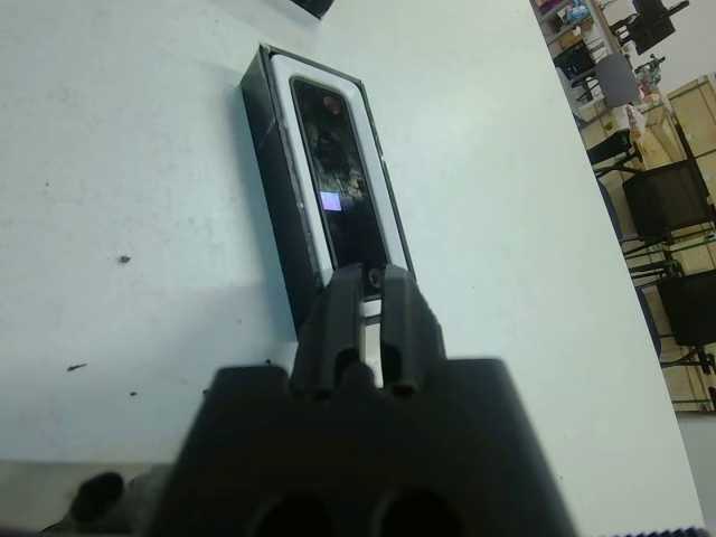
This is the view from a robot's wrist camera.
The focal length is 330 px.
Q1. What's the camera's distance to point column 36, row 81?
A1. 8.7 centimeters

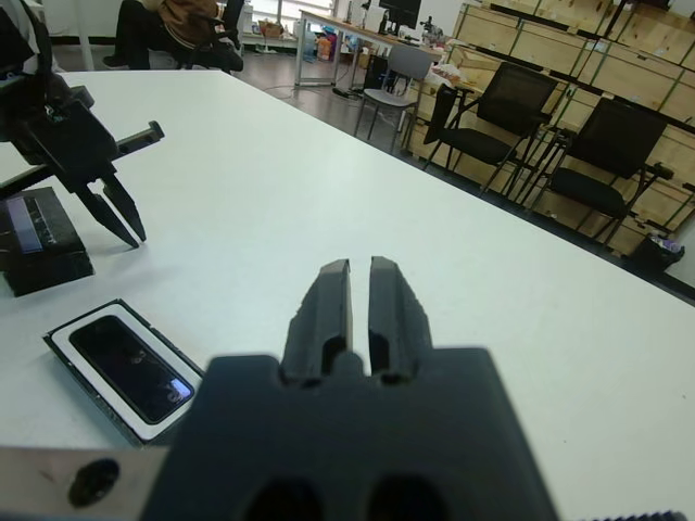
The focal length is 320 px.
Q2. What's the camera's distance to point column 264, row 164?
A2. 50.2 centimeters

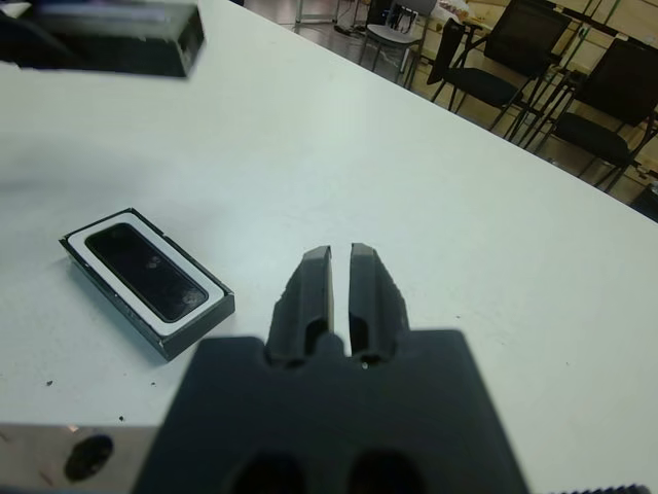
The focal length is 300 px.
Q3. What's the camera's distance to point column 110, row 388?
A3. 16.3 centimeters

